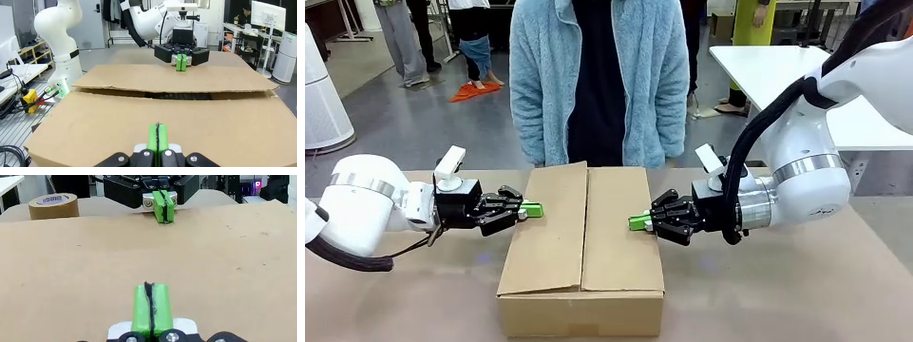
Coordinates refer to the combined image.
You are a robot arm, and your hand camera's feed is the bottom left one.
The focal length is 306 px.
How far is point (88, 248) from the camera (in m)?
0.26
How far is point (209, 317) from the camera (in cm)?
15.0
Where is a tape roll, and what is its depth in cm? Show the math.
Location: (53, 207)
Endpoints: (28, 208), (77, 204)
Apparent size = sqrt((77 - 28)^2 + (208 - 204)^2) = 49 px
True size ≈ 10.4 cm
Distance = focal length * true size / apparent size = 306 * 10.4 / 49 = 64.9 cm
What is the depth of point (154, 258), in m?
0.24
